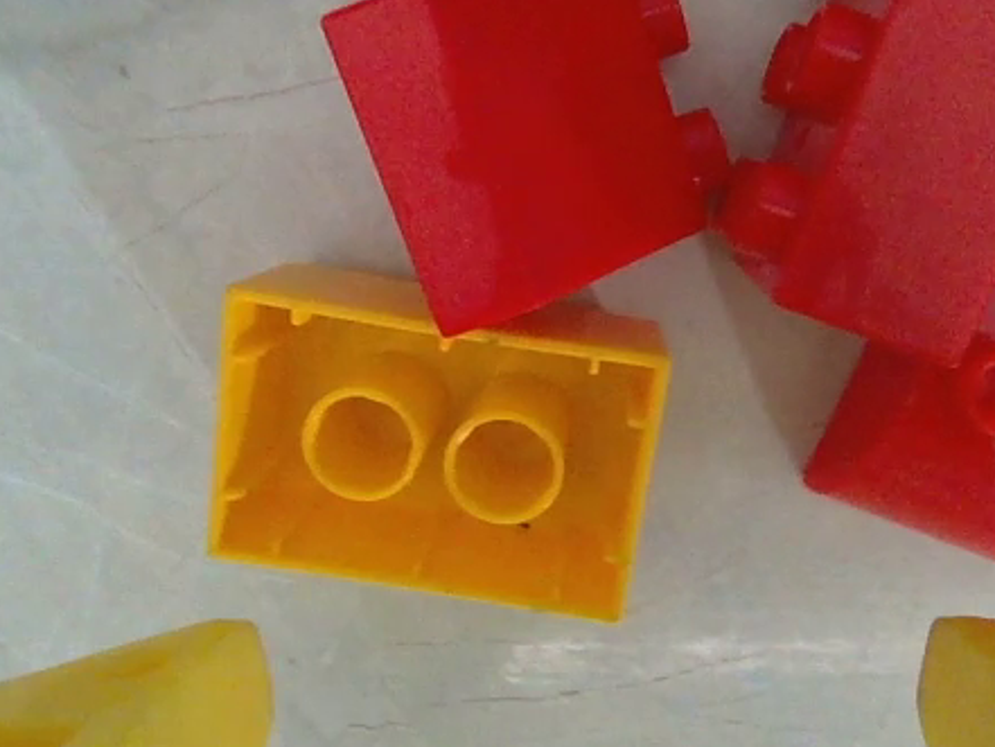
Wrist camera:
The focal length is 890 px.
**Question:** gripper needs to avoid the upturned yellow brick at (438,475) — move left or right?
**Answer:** right

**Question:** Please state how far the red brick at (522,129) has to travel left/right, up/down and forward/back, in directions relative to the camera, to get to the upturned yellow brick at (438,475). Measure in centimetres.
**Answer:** left 1.1 cm; down 3.6 cm; forward 2.1 cm

